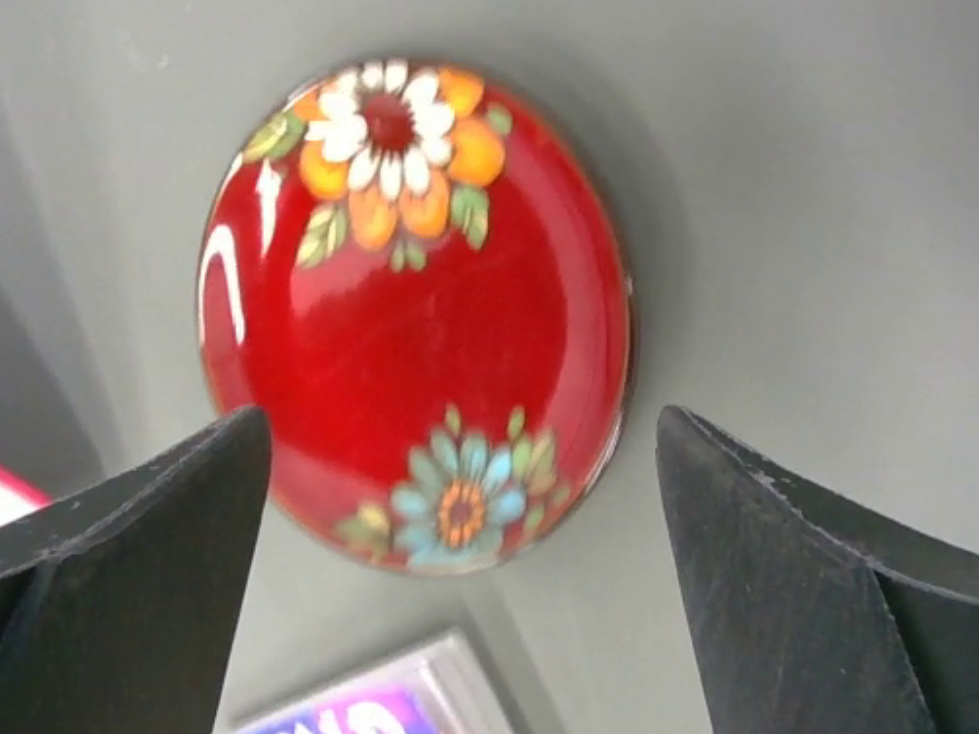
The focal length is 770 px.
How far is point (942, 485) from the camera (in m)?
0.189
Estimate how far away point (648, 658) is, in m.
0.228
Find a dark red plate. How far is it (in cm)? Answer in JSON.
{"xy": [414, 282], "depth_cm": 23.6}
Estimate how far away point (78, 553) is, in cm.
7.9
